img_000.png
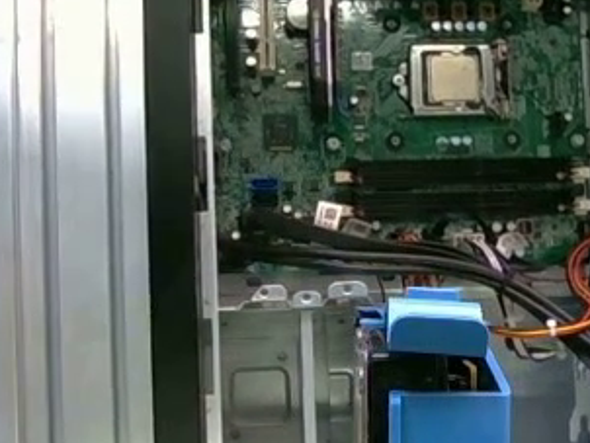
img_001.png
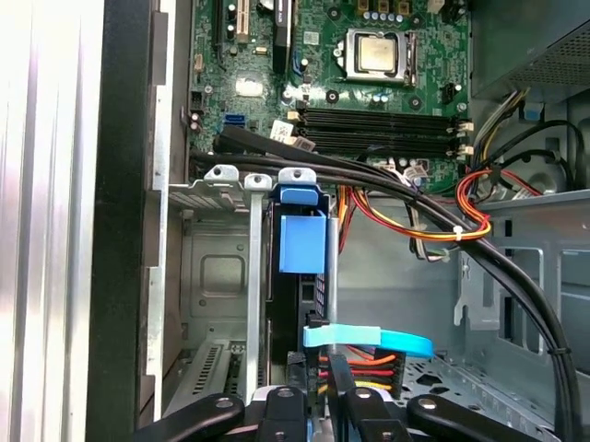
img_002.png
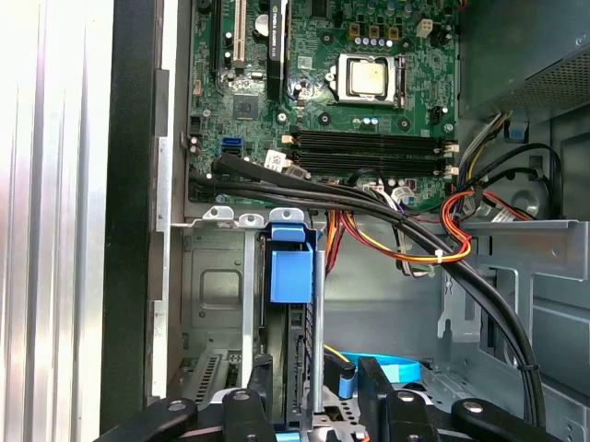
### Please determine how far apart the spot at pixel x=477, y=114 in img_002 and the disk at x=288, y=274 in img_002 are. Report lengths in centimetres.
Approx. 27.4cm

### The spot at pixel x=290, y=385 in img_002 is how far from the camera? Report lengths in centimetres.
Approx. 18.9cm

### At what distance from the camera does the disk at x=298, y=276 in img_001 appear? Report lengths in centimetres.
Approx. 17.0cm

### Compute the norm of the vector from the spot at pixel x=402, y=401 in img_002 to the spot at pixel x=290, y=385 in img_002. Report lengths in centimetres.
Approx. 10.1cm

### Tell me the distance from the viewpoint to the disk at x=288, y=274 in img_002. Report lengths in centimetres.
Approx. 18.5cm

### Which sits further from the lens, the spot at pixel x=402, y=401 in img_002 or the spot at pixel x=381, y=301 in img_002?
The spot at pixel x=381, y=301 in img_002

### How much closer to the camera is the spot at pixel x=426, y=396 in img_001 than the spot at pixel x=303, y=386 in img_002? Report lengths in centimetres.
8.1cm

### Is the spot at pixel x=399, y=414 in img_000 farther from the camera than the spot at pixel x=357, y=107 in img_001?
No

